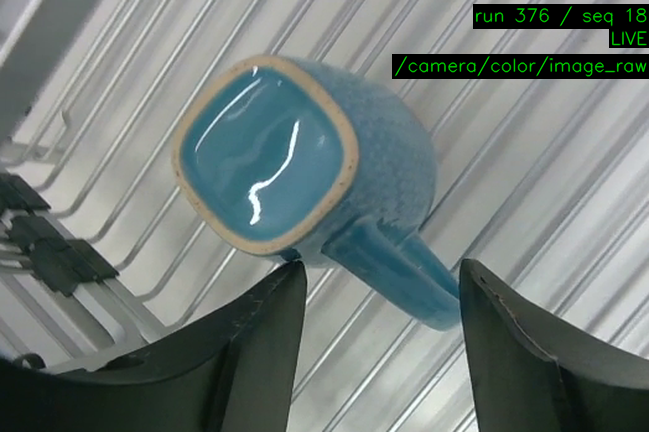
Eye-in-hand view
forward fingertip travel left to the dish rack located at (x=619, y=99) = 122 mm
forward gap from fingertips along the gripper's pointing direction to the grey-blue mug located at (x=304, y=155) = 13 mm
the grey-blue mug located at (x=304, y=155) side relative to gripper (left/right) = Left
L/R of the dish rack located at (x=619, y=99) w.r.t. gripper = Right
